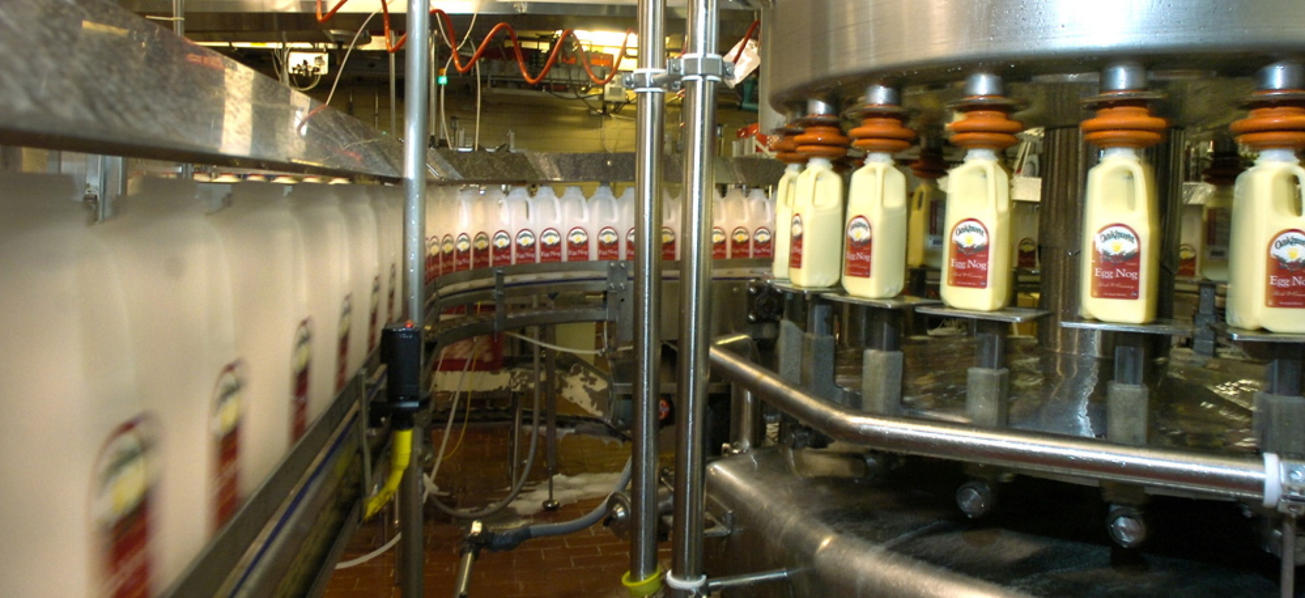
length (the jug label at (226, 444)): 131 millimeters.
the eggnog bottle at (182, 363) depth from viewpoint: 945 millimeters.
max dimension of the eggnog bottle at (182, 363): 272 millimeters.
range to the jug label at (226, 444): 1038 millimeters.
